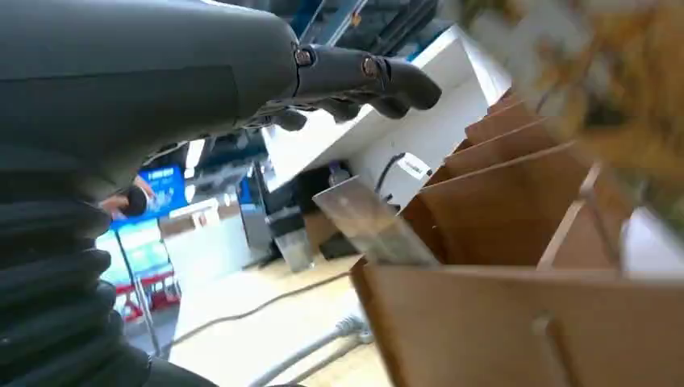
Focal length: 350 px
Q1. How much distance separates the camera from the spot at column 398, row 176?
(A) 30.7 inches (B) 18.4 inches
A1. A

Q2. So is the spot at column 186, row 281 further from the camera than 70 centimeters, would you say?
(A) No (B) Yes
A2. B

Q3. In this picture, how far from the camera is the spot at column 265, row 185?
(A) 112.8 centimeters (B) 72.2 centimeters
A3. A

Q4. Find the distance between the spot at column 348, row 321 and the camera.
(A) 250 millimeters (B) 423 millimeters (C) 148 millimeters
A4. A

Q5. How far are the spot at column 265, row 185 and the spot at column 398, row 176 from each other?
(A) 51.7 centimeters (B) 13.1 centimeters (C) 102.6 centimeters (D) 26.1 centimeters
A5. A

